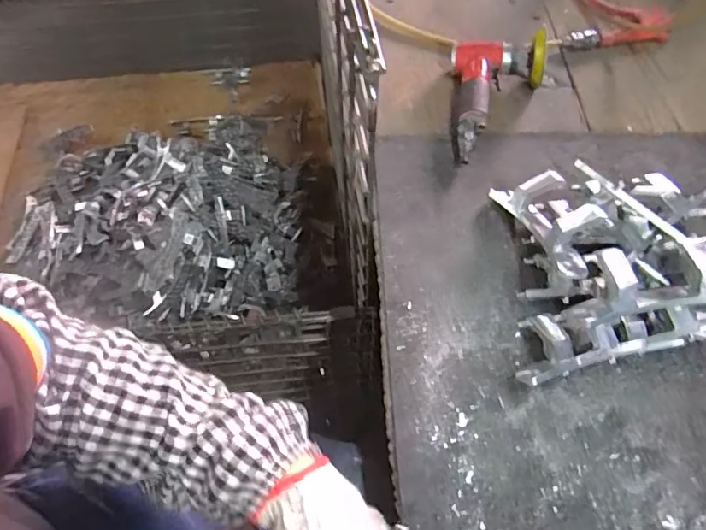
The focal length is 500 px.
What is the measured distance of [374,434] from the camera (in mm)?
889

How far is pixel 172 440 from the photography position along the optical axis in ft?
0.984

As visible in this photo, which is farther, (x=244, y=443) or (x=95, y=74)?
(x=95, y=74)

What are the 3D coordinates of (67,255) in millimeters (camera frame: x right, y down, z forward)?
(-587, -20, 1023)

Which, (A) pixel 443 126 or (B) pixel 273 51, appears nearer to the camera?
(A) pixel 443 126

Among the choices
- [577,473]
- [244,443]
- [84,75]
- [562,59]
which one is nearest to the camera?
[244,443]

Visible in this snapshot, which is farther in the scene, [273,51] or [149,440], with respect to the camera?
[273,51]

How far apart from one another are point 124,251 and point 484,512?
868 millimetres

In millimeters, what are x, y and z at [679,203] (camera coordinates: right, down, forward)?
(316, -59, 483)

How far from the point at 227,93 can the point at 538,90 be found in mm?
1009

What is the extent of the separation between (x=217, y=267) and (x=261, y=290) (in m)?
0.102

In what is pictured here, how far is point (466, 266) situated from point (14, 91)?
1.487 m

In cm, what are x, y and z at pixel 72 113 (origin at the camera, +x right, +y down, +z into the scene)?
(-77.2, -41.7, 137.1)

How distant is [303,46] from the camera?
56.25 inches

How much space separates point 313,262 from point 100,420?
0.786m

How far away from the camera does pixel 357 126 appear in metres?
0.494

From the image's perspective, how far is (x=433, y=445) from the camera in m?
0.426

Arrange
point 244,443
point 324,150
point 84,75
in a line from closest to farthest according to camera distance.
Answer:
point 244,443, point 324,150, point 84,75

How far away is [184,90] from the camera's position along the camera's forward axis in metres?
1.415

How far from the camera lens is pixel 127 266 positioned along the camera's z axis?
0.982 metres

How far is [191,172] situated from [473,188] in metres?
0.640

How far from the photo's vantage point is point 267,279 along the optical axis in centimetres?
102.5

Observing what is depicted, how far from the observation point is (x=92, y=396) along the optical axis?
303mm
